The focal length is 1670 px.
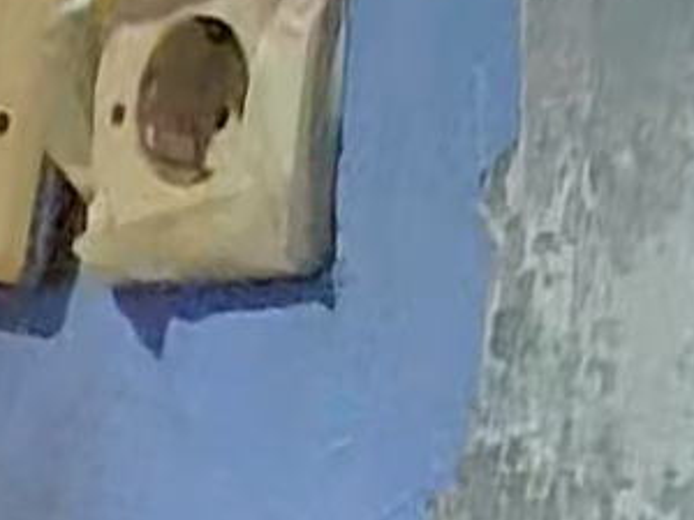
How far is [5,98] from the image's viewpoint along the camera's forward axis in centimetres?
41.4

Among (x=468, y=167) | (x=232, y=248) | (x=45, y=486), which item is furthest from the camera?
(x=45, y=486)

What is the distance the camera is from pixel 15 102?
41.0 centimetres

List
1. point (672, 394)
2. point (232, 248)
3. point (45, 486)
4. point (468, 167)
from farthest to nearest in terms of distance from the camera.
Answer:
point (45, 486), point (232, 248), point (468, 167), point (672, 394)

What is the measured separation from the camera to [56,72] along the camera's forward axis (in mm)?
403

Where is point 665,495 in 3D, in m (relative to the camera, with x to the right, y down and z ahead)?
(0.054, 0.041, 0.292)

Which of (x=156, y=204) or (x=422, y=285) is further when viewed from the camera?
(x=156, y=204)

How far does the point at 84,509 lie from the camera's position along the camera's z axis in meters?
0.409

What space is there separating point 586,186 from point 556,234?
0.011 m

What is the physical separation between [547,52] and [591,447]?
7.2 centimetres

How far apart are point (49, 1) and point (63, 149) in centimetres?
3.7

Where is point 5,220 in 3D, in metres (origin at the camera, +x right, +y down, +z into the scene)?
(-0.086, -0.010, 0.415)

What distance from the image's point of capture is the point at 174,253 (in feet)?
1.248

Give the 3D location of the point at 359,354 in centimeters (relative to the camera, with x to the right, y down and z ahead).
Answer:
(0.3, 2.0, 34.7)

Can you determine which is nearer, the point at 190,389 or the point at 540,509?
the point at 540,509

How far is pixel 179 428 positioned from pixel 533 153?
116 millimetres

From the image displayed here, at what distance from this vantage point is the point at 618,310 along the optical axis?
300 millimetres

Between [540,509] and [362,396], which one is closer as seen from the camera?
[540,509]

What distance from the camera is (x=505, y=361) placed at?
31.5cm

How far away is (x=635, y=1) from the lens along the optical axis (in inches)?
12.01

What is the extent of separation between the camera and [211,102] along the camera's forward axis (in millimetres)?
393

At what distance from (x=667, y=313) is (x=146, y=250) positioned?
0.446 feet

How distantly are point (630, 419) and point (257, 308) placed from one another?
0.322 feet
